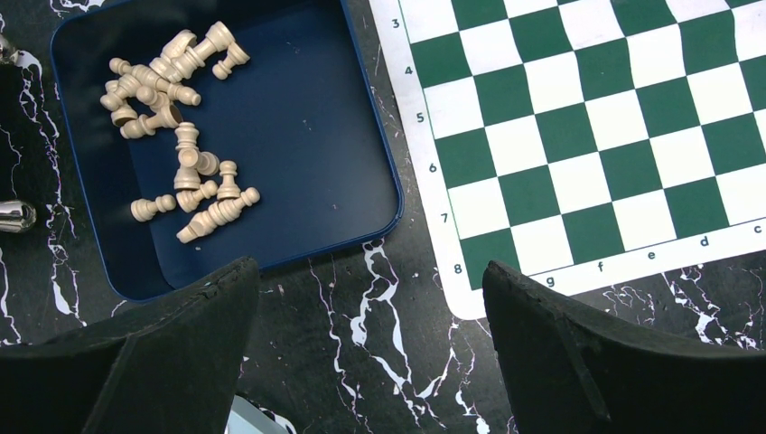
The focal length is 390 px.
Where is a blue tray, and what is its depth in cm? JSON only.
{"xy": [285, 119], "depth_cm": 28.6}
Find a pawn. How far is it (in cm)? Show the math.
Location: (144, 208)
Endpoints: (133, 214), (172, 198)
Span in pixels = sqrt((172 - 133)^2 + (214 - 198)^2) = 42 px
True span ≈ 3.0 cm
Distance = focal length * true span / span in pixels = 390 * 3.0 / 42 = 27.9 cm
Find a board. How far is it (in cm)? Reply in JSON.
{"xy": [583, 103], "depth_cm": 27.7}
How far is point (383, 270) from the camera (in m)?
0.281
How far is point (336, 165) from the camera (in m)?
0.283
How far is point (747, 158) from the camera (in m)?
0.271
